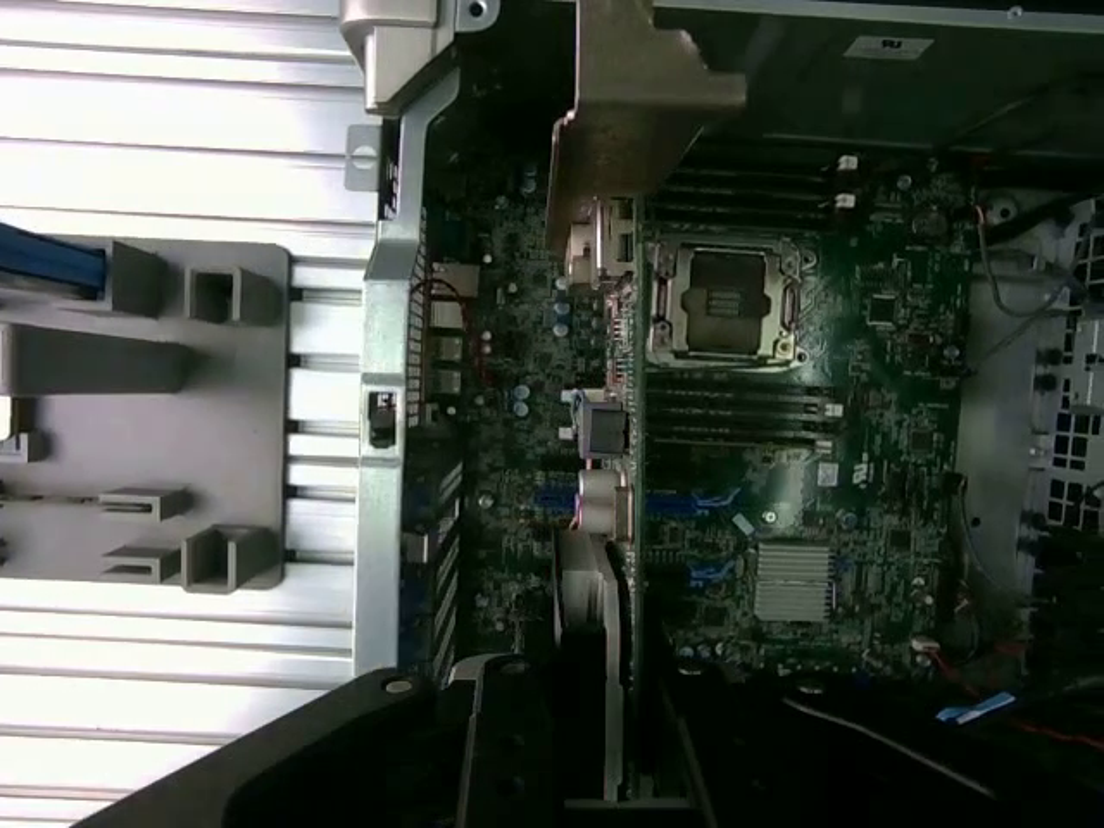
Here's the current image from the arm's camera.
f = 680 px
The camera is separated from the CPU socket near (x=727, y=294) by 38.3 centimetres.
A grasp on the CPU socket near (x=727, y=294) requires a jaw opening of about 8.2 centimetres.
